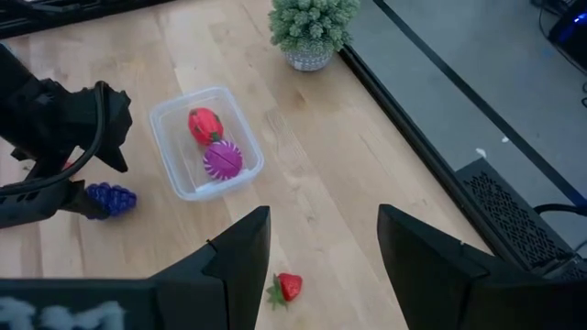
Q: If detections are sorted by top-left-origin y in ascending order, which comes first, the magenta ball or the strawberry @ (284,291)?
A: the magenta ball
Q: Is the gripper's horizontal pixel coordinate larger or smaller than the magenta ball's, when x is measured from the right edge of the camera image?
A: smaller
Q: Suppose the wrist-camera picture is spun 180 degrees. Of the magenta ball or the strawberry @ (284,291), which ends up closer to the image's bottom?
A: the magenta ball
